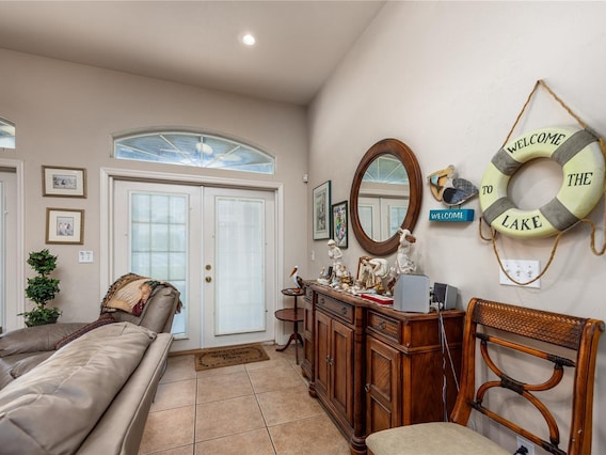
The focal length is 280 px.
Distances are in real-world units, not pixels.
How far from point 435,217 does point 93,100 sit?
3581mm

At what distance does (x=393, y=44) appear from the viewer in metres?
2.12

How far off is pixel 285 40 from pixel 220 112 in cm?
129

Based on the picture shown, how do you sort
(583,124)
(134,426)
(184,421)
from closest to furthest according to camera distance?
(134,426)
(583,124)
(184,421)

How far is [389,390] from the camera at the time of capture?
1.50 m

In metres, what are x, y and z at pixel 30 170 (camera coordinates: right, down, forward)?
(-2.73, -0.57, 2.82)

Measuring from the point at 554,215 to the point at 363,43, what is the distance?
7.13 feet

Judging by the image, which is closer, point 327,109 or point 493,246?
point 493,246

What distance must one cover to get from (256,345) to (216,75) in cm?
327

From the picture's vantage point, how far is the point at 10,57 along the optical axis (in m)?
2.79

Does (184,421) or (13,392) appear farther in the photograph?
(184,421)

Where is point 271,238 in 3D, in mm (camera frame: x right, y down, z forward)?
(-423, 150, 3766)

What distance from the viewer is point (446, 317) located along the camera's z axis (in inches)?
57.1

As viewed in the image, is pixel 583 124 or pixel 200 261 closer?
pixel 583 124

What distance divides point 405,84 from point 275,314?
2.61m

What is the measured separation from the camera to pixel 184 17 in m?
2.34

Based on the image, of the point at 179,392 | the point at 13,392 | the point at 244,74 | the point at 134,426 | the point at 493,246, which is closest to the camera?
the point at 13,392

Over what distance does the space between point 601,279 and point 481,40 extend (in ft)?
4.05

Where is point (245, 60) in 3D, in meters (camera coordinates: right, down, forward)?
(-0.58, -1.70, 2.87)

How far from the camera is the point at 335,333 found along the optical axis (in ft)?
6.73

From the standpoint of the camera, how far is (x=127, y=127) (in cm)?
314

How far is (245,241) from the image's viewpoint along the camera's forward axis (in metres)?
3.69

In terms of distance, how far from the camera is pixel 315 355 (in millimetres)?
2389
